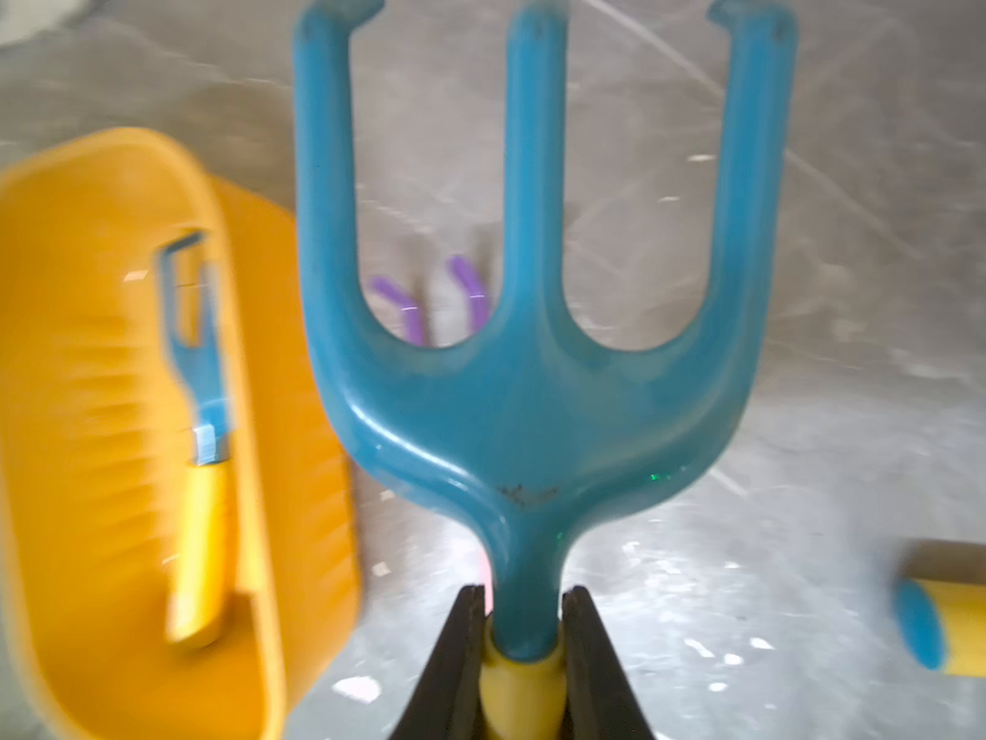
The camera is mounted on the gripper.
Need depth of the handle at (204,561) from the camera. Maybe 8.9 inches.
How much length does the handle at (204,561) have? Estimated 3.9 inches.
